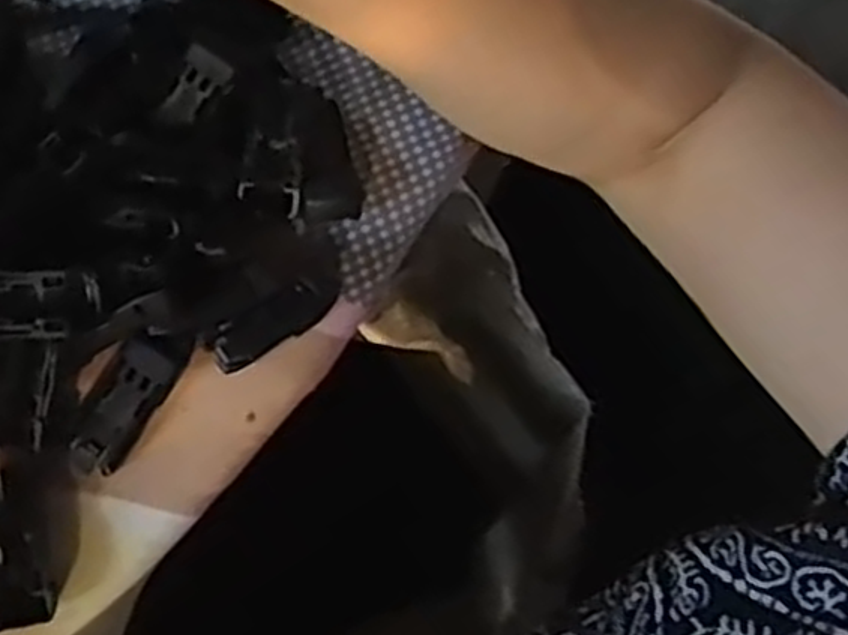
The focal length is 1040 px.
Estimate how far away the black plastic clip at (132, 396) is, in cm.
33.7
